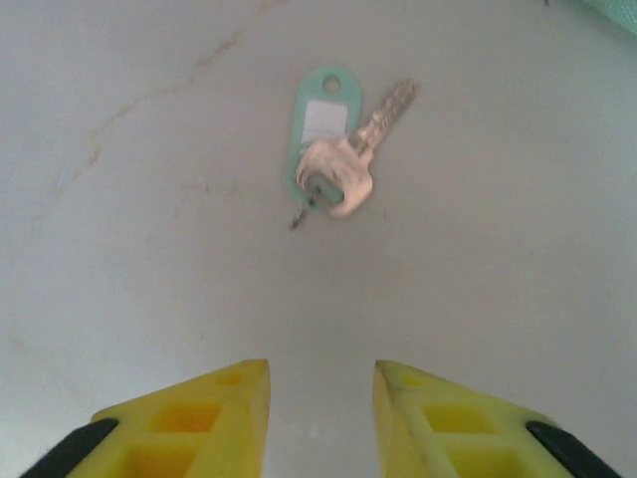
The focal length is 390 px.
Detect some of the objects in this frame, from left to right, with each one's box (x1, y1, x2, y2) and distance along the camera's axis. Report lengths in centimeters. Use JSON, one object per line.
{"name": "green plastic key tag", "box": [286, 67, 362, 209], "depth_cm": 13.4}
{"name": "silver metal key", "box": [291, 80, 419, 229], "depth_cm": 13.6}

